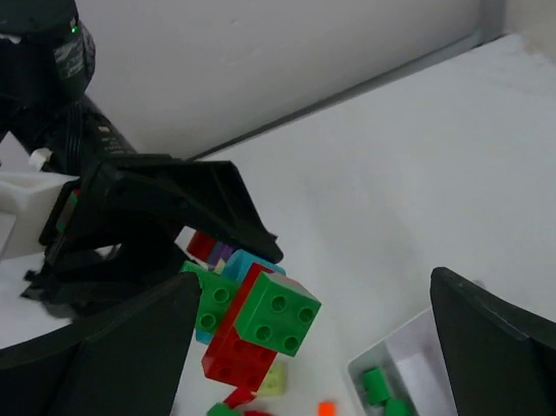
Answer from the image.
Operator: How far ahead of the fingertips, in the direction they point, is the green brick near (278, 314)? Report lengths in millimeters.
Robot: 13 mm.
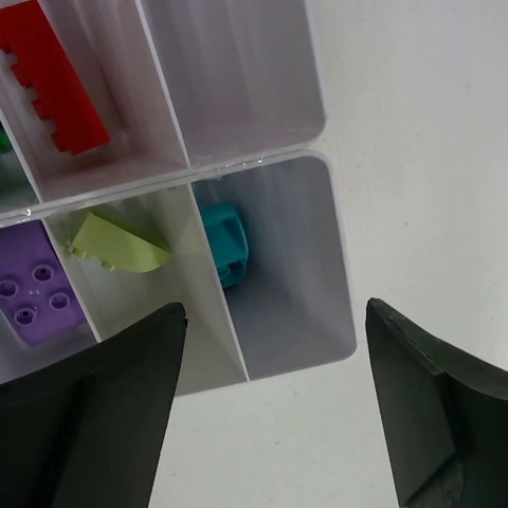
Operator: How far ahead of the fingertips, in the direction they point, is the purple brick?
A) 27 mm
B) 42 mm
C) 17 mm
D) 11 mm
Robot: B) 42 mm
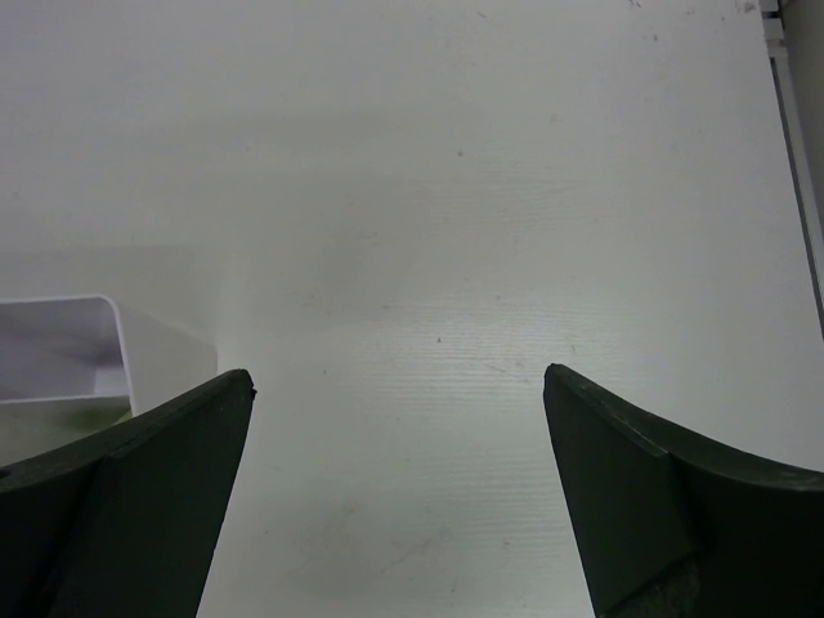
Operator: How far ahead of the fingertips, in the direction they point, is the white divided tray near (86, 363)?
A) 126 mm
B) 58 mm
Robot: A) 126 mm
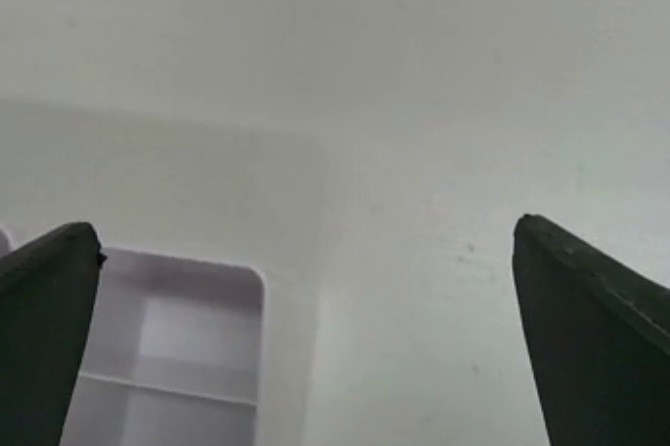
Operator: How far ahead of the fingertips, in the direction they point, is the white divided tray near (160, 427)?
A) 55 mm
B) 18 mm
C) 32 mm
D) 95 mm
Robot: A) 55 mm
